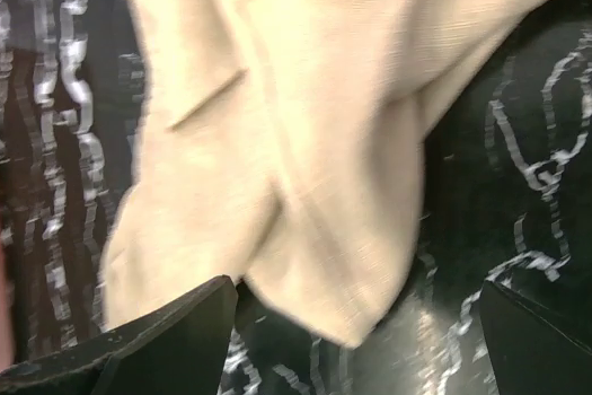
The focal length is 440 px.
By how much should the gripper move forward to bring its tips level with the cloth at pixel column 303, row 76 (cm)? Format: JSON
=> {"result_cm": 7.8}
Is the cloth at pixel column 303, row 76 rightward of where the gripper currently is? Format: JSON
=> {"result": false}
